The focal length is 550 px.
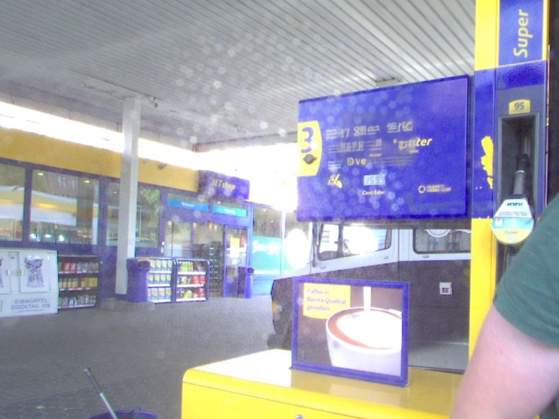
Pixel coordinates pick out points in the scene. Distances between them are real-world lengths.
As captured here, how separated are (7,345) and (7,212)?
9.26 m

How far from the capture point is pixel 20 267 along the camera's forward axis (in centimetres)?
1030

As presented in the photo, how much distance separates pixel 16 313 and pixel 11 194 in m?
7.35

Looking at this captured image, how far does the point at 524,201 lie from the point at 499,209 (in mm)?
58

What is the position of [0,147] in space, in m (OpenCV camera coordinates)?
(-5.34, -1.13, 10.87)

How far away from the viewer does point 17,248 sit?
1052cm

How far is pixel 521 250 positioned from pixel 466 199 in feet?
0.51

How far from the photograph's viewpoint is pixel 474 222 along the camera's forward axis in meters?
1.21

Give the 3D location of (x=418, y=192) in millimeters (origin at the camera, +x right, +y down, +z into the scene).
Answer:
(316, -34, 1247)

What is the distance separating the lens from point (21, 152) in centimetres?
1124

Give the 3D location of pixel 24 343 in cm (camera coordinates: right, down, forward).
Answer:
(-369, 188, 804)

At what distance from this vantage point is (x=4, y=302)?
9939mm

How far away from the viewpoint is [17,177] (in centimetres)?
1380

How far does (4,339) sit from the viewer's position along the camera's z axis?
26.8 feet

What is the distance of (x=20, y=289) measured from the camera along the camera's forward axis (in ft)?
33.5

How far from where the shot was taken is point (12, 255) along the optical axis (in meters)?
10.2

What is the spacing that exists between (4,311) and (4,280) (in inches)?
21.3

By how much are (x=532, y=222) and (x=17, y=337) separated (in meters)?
8.75

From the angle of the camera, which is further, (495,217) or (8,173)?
(8,173)
